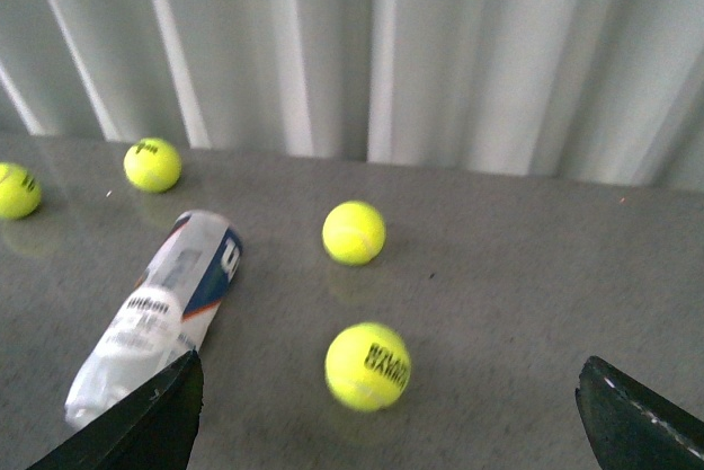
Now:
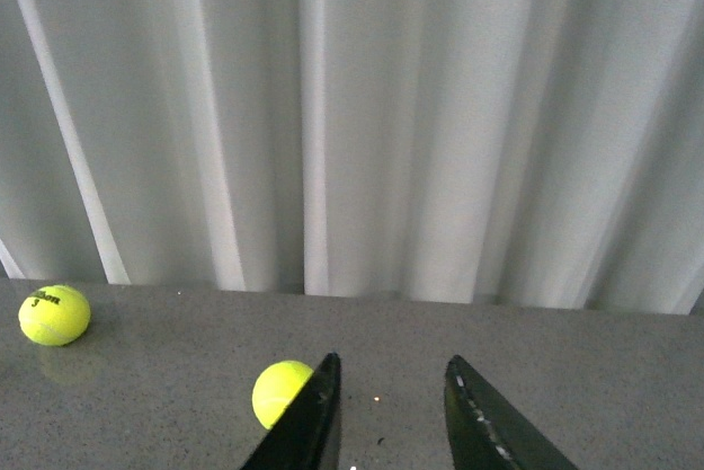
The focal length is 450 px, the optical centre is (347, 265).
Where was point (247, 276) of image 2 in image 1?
[315, 142]
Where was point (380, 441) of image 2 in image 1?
[432, 276]
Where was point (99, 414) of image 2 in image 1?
hidden
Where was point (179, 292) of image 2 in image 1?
[254, 156]
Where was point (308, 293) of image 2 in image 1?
[370, 160]
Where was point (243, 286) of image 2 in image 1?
[311, 152]
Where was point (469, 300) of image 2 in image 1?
[525, 171]
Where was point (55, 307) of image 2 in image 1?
[153, 156]
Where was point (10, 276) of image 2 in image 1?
[108, 139]
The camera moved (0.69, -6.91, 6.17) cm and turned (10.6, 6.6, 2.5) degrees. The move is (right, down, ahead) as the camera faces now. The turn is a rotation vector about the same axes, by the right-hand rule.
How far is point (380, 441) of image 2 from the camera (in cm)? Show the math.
In image 1: (432, 276)
Lens distortion: small
Corrected for the turn = (432, 276) rotated by (-10.6, -6.6, -2.5) degrees = (383, 357)
Disparity in y = 357 - 441 = -84 px
Pixels from centre = 357 - 265 = 92 px
Depth = (focal length * move down - pixels from centre * move ahead) / disparity = (450 * (-6.91) - 92 * 6.17) / (-84) = (-3109.5 - 567.64) / (-84) = -3677.14 / (-84) = 43.8 cm
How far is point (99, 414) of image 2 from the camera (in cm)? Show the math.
In image 1: hidden, so can't triangulate
Estimated depth ~ 44.7 cm
